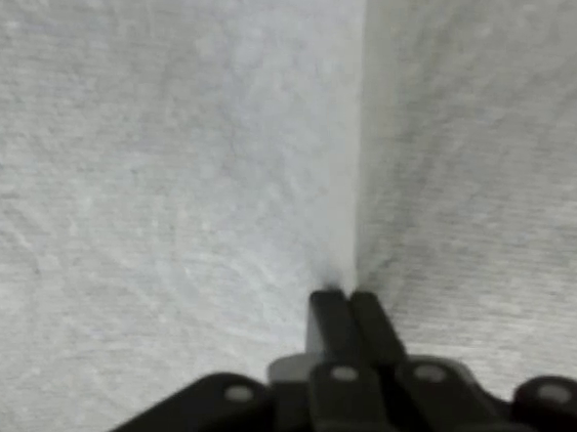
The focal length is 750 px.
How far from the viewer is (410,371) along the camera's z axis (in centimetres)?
13.1

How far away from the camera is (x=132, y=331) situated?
164mm

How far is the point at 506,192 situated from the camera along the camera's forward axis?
17.2 centimetres

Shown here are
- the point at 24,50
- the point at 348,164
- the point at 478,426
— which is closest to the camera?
the point at 478,426

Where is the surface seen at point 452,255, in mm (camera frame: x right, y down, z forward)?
(36, 9, 174)

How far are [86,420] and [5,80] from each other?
3.06 inches

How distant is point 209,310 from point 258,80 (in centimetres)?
5.1

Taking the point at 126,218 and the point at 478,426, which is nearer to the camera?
the point at 478,426

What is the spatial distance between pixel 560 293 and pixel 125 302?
0.325 feet

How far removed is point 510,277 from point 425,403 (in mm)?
65

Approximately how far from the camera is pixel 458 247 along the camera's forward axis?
17.3 centimetres

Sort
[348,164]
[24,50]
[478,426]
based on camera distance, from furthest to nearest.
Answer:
[348,164]
[24,50]
[478,426]

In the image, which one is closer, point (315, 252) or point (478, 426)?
point (478, 426)

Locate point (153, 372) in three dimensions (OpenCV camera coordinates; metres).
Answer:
(-0.031, 0.036, 0.167)

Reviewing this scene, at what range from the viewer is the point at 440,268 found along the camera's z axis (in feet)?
0.572

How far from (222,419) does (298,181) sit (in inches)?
2.56

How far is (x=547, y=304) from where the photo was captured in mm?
180

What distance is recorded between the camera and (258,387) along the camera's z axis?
0.399ft

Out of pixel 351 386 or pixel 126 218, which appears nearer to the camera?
pixel 351 386

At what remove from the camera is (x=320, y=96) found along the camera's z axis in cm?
15.8

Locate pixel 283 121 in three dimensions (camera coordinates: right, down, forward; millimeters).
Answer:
(-1, -20, 158)

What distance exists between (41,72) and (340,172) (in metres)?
0.065

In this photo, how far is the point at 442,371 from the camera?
0.131 meters
